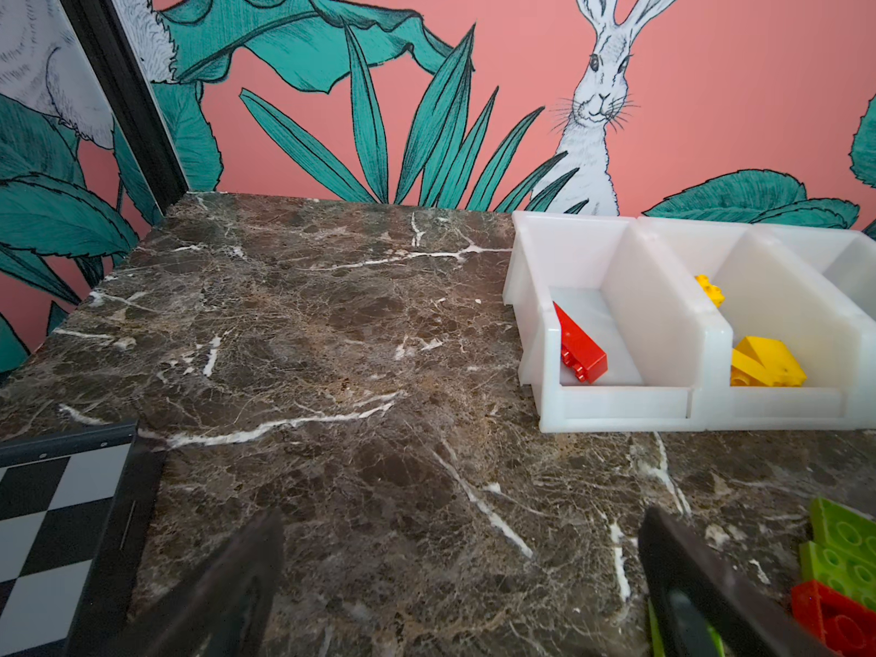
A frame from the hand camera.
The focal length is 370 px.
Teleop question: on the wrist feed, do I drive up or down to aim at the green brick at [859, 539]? down
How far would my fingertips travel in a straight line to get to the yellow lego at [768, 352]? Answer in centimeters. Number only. 33.5
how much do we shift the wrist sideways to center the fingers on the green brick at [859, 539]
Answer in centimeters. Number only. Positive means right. 25.5
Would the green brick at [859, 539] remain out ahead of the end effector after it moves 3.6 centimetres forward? yes
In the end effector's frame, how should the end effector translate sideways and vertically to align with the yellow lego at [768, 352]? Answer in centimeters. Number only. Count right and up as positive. [26.1, -7.3]
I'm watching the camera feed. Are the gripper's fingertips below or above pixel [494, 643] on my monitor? above
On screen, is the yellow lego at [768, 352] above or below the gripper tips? above
